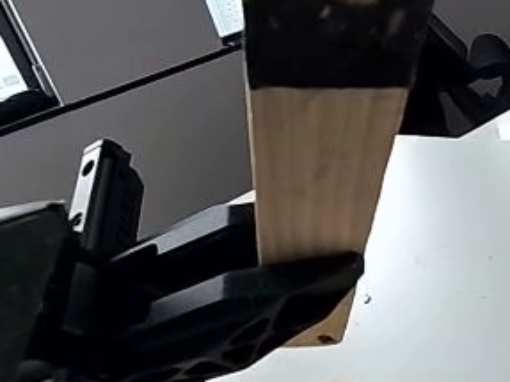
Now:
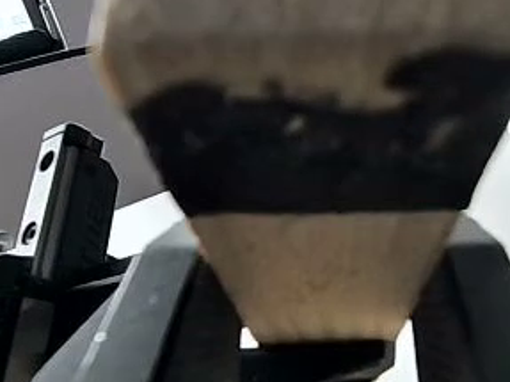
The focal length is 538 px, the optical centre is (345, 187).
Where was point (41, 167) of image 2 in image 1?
moved
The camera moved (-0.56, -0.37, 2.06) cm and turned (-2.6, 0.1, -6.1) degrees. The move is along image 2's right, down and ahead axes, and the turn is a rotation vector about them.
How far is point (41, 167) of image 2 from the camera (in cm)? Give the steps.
Match in image 1: it moved, so can't triangulate
Estimated depth ≈ 16.4 cm
